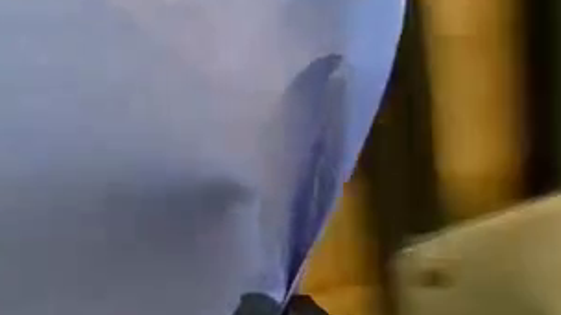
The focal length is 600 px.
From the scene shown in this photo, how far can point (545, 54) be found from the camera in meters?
0.181

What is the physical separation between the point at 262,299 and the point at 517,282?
119 mm

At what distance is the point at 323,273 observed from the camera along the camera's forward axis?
190 millimetres

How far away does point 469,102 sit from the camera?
0.605 ft

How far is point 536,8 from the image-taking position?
0.586ft

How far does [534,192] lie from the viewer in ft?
0.635

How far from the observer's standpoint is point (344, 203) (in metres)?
0.184

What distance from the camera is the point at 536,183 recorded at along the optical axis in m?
0.193

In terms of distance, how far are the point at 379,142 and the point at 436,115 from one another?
0.061 feet

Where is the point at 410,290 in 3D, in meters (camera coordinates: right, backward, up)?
(0.039, -0.181, -0.040)

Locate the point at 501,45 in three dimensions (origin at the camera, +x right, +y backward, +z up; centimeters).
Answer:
(6.2, -18.1, 3.1)

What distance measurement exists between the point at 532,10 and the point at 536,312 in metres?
0.092

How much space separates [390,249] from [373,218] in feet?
0.035

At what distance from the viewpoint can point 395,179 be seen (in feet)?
0.588

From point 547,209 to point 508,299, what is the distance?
30mm

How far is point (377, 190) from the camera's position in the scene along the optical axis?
179 millimetres

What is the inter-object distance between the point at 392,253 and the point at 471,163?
1.48 inches

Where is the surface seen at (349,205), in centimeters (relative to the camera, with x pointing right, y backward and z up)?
(2.1, -18.4, -1.5)
